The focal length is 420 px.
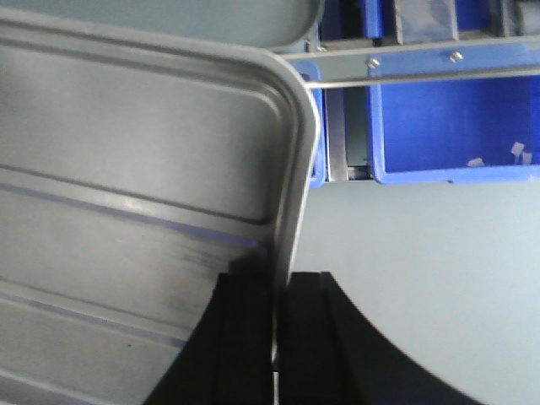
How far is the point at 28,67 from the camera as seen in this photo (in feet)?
0.427

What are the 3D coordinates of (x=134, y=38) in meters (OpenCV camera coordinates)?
(-0.038, -0.042, 0.117)

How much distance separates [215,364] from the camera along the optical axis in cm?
7.7

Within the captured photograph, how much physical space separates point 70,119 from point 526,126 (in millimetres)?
871

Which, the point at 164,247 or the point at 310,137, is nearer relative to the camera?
the point at 310,137

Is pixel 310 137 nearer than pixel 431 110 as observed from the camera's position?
Yes

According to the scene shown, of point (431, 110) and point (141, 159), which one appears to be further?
point (431, 110)

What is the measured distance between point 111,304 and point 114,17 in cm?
23.0

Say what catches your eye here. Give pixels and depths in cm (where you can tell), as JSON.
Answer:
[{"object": "screwed steel bar", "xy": [422, 64]}, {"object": "tray", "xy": [126, 153], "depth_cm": 12.6}]

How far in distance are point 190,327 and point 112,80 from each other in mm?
86

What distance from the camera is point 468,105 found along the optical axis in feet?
2.585

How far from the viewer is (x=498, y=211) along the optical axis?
0.935m

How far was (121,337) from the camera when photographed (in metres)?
0.153

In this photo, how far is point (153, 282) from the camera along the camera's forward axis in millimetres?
141

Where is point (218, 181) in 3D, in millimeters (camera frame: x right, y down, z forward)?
(-15, -2, 123)

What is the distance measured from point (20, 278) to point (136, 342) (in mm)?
49

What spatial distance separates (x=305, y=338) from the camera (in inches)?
3.41

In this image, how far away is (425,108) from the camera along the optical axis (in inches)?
31.34
